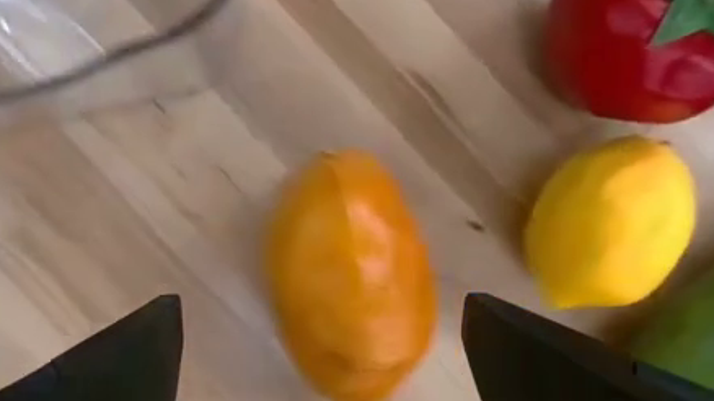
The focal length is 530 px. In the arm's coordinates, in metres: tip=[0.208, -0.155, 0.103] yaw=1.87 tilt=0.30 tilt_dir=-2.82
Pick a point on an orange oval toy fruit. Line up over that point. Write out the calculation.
Orange oval toy fruit: at (352, 276)
Spot straight below the gripper: (315, 274)
Offset right in the image ≈ 0.012 m
Offset up in the image ≈ 0.001 m
Image right, in the arm's axes = (cos(yaw), sin(yaw)) = (cos(1.87), sin(1.87)) = (-0.295, 0.956)
Image up, in the arm's axes = (-sin(yaw), cos(yaw)) = (-0.956, -0.295)
Move = offset right * image right + offset up * image up = 0.012 * (-0.295, 0.956) + 0.001 * (-0.956, -0.295) = (-0.004, 0.011) m
Goal = tip + move = (0.208, -0.155) + (-0.004, 0.011) = (0.204, -0.144) m
Length of the move = sqrt((-0.004)^2 + 0.011^2) = 0.012 m
Lined up already (within 0.02 m)? 0.012 < 0.02, so yes
